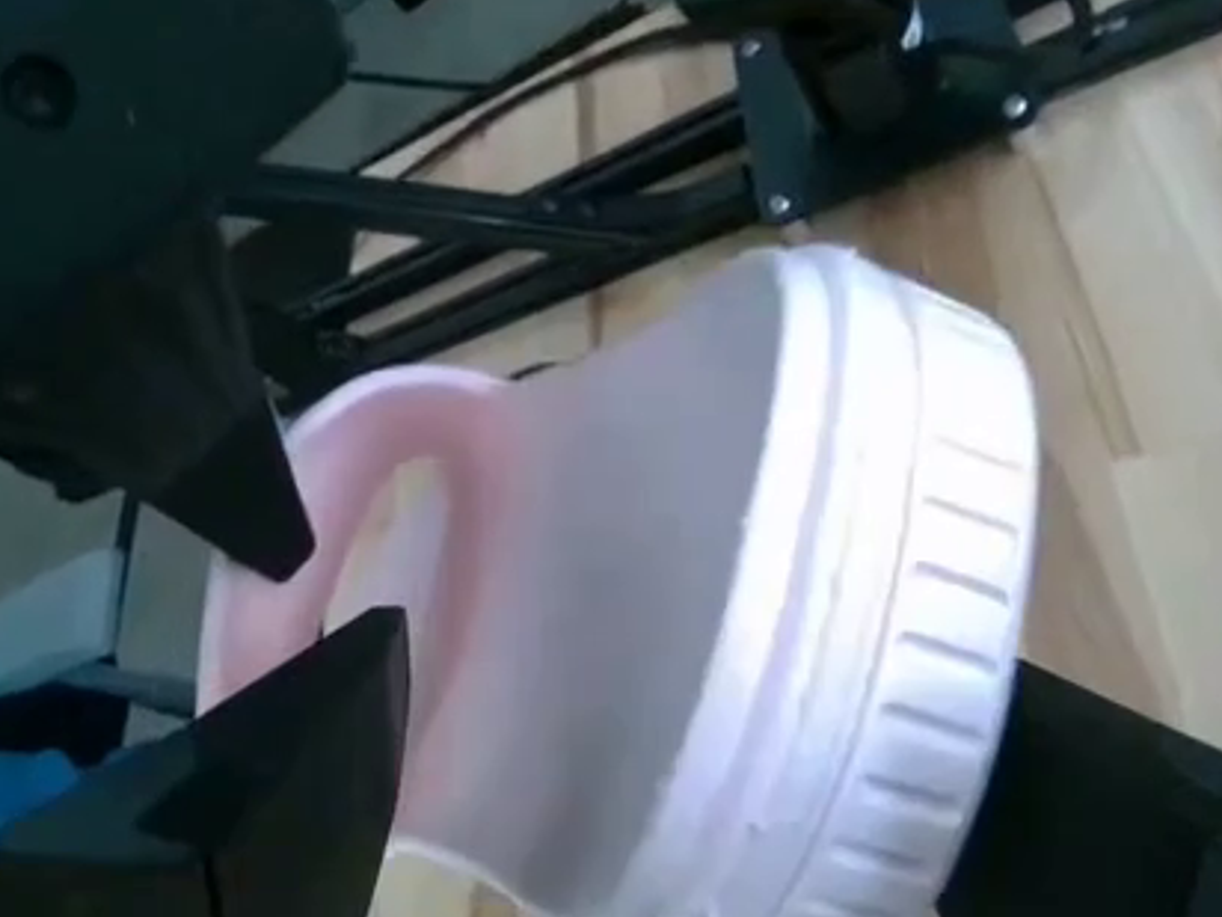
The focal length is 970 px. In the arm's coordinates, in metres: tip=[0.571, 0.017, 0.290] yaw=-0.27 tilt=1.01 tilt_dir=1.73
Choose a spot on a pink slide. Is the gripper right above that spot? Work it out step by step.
Pink slide: at (796, 687)
Going straight down, the gripper lands at: (1064, 892)
Gap right in the picture ≈ 0.025 m (measured parallel to the ground, though from here the point appears left of the landing spot)
Gap up in the picture ≈ -0.015 m (measured parallel to the ground, though from here the point appears above the landing spot)
Picture right, in the arm's axes = (cos(yaw), sin(yaw)) = (cos(-0.27), sin(-0.27)) = (0.964, -0.267)
Picture up, in the arm's axes = (-sin(yaw), cos(yaw)) = (0.267, 0.964)
Move = gap right * picture right + gap up * picture up = 0.025 * (0.964, -0.267) + (-0.015) * (0.267, 0.964) = (0.020, -0.021) m
New position = tip + move = (0.571, 0.017) + (0.020, -0.021) = (0.591, -0.004) m
Length of the move = sqrt(0.020^2 + (-0.021)^2) = 0.029 m
Lined up (within 0.02 m)? 0.029 >= 0.02, so no
